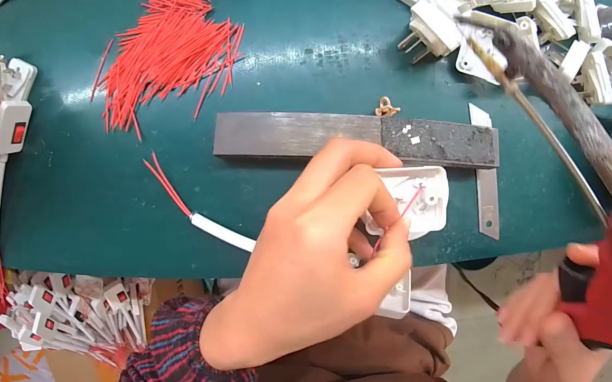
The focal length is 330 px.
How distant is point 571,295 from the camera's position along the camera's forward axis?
12.3cm

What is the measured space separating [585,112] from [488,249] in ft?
0.528

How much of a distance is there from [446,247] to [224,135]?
17.3 centimetres

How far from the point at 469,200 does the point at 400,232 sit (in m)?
0.089

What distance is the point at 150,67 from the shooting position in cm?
21.1

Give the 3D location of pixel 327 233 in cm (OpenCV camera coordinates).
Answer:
(0.9, 1.8, 13.9)

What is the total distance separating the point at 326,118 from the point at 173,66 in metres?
0.121

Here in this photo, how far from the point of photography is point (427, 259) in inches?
8.67

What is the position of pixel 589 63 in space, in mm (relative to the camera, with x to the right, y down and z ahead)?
(232, -114, 180)

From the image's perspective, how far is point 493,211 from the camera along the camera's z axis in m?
0.216

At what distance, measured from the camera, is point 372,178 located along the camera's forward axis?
156 millimetres

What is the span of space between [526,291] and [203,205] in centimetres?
21.9

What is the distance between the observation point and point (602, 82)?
6.75 inches

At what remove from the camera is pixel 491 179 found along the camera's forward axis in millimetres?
214

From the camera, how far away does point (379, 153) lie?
7.10 inches

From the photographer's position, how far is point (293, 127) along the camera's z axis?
0.199 m

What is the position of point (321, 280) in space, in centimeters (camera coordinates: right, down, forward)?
(0.6, 3.9, 13.8)
